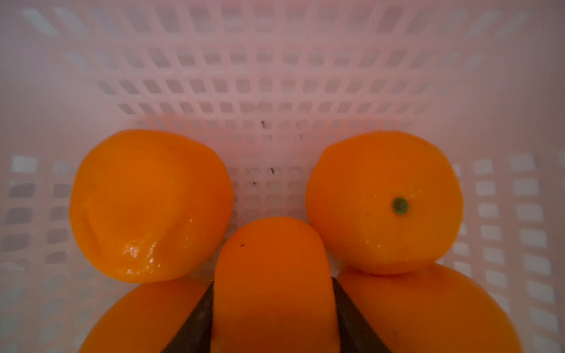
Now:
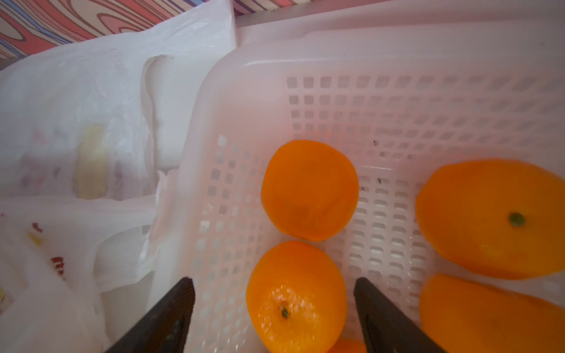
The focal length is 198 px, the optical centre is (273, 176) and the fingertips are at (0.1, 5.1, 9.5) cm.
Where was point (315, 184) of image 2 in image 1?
[146, 199]
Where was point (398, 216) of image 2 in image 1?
[294, 212]
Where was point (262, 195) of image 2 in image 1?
[74, 231]
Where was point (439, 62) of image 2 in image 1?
out of view
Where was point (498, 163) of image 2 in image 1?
[379, 136]
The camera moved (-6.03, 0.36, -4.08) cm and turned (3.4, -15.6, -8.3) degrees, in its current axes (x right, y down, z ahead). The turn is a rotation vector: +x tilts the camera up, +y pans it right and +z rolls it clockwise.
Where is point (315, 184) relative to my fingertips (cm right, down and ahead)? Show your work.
Same point in image 1: (146, 199)
Lens distortion: small
Without the rotation = (146, 199) rotated by (-3.4, 15.6, 8.3) degrees = (209, 195)
Parallax in x = 209 − 315 = -106 px
Pixels from centre = 209 − 273 = -64 px
Depth = (focal length × move right − pixels from centre × move ahead) / parallax = (198 × (-6.03) − (-64) × (-4.08)) / (-106) = (-1193.94 − 261.12) / (-106) = -1455.06 / (-106) = 13.7 cm
Right of the camera = (x − centre x) × depth / focal length = (315 − 273) × 13.7 / 198 = 2.9 cm
Down from the camera = (y − centre y) × depth / focal length = (184 − 176) × 13.7 / 198 = 0.6 cm
From the fingertips = (right, down, depth) − fingertips = (2.9, 0.6, 13.7) − (0.1, 5.1, 9.5) = (2.8, -4.5, 4.2) cm
Between the fingers? no
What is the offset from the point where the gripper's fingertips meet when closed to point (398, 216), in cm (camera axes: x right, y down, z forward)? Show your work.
Same point in image 1: (294, 212)
Lens distortion: small
Without the rotation = (294, 212) rotated by (-3.4, 15.6, 8.3) degrees = (345, 234)
Parallax in x = 345 − 398 = -53 px
Pixels from centre = 345 − 273 = 72 px
Depth = (focal length × move right − pixels from centre × move ahead) / parallax = (198 × (-6.03) − 72 × (-4.08)) / (-53) = (-1193.94 − (-293.76)) / (-53) = -900.18 / (-53) = 17.0 cm
Right of the camera ≈ 10.8 cm
Down from the camera ≈ 3.2 cm
From the fingertips = (right, down, depth) − fingertips = (10.8, 3.2, 17.0) − (0.1, 5.1, 9.5) = (10.7, -1.9, 7.5) cm
Between the fingers? no
